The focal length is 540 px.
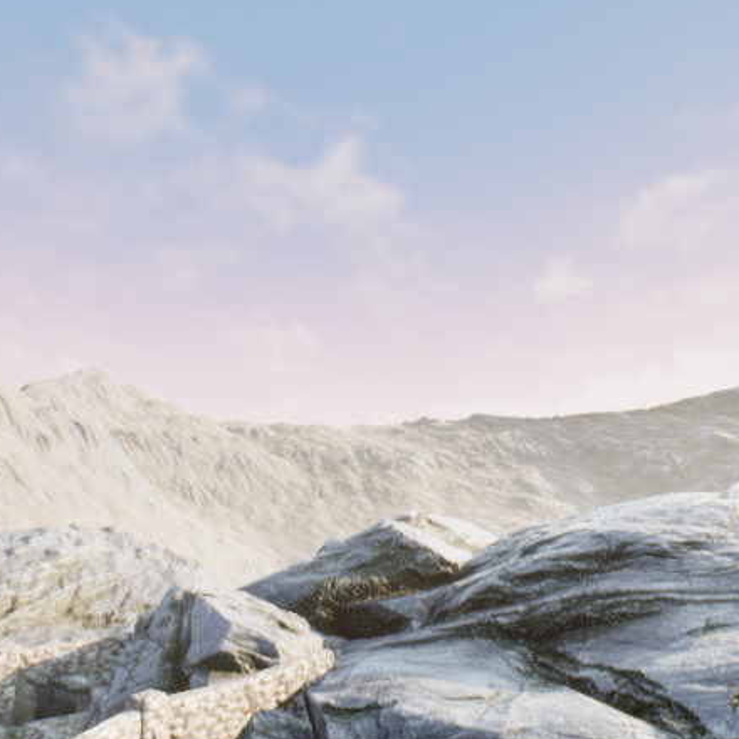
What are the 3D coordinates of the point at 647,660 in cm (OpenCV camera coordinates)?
(591, 617, 1223)

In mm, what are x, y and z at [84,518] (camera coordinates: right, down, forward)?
(-33498, 17192, 63258)

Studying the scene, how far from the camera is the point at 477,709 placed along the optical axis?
1190 cm

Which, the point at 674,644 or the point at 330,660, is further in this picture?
the point at 330,660

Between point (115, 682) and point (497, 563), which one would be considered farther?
point (497, 563)

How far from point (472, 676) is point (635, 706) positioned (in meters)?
3.72

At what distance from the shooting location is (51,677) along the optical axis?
18779 mm

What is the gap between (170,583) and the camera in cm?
2799

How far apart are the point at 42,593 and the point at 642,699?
24260 mm

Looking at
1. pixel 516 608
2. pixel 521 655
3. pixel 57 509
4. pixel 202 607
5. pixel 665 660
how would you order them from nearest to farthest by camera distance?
pixel 665 660 → pixel 521 655 → pixel 516 608 → pixel 202 607 → pixel 57 509

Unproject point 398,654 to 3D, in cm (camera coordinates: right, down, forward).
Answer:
(83, 844, 1682)

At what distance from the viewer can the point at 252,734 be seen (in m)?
14.3

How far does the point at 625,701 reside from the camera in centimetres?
1166

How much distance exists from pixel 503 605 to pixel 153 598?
17642mm

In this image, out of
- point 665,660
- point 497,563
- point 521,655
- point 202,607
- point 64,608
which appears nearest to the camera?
point 665,660

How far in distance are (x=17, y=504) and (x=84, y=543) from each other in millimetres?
34821

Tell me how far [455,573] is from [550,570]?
587 centimetres

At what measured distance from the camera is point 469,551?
2435 centimetres

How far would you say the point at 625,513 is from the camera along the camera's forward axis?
18926mm

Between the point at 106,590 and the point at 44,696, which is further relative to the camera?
the point at 106,590

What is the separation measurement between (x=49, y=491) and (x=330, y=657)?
5772cm

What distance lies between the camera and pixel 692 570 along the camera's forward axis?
14.5 m

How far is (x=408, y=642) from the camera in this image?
1749cm
